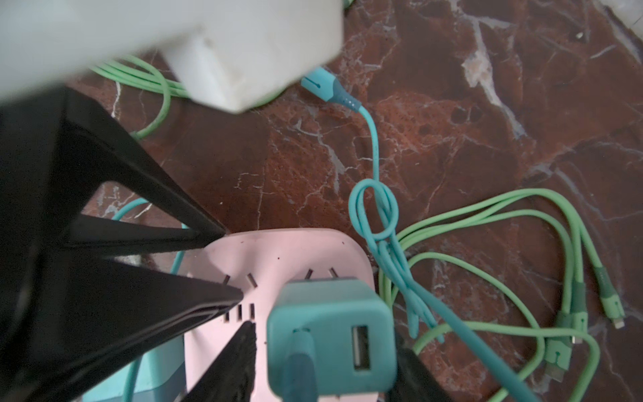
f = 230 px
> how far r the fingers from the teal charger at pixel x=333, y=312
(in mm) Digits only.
32
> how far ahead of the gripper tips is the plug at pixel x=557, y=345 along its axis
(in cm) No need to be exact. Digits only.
3
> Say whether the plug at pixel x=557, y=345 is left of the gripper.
No.
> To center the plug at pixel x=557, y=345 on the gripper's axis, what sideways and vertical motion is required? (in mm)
right 157; down 53
